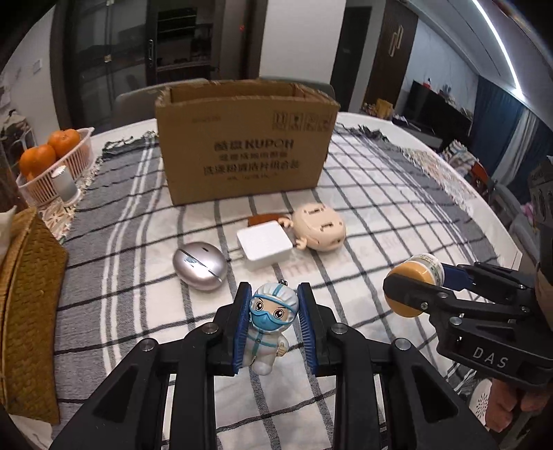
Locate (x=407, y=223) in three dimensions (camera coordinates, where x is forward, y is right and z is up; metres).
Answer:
(0.324, 0.236, 0.021)

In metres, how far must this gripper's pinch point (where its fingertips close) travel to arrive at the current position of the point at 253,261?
0.093

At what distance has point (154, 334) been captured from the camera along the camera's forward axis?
0.556 ft

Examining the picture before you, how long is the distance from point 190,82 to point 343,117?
578 mm

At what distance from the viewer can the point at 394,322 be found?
0.205 m

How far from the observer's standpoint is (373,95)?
2.210 meters

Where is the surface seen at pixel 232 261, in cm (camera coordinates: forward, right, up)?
(23.8, -4.7, -3.0)

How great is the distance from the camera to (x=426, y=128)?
263.3 cm

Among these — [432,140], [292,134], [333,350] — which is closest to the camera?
[333,350]

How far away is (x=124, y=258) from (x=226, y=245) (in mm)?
136

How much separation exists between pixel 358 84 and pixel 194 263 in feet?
10.570

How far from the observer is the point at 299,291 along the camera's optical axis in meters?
0.112

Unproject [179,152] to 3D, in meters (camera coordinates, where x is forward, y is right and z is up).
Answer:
(0.221, -0.112, 0.099)

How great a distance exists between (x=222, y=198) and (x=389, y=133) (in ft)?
2.445

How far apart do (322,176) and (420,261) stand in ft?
0.930

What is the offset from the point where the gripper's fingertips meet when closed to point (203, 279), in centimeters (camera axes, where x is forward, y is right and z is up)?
(6.3, -6.8, -0.7)

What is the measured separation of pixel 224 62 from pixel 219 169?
1571mm

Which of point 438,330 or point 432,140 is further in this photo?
point 432,140

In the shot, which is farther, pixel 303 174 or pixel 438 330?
pixel 303 174

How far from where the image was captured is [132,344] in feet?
0.514

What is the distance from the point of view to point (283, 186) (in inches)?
12.51

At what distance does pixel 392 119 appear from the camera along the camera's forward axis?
2.241 metres

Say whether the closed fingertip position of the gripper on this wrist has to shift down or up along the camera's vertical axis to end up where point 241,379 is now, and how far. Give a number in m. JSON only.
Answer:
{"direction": "down", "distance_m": 0.093}

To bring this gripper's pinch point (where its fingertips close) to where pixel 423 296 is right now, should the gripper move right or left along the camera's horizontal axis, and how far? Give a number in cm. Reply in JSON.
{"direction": "right", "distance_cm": 8.9}

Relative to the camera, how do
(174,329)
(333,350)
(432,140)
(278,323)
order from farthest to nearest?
(432,140) > (174,329) > (278,323) > (333,350)

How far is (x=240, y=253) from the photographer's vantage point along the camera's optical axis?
247mm

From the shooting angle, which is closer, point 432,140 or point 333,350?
point 333,350
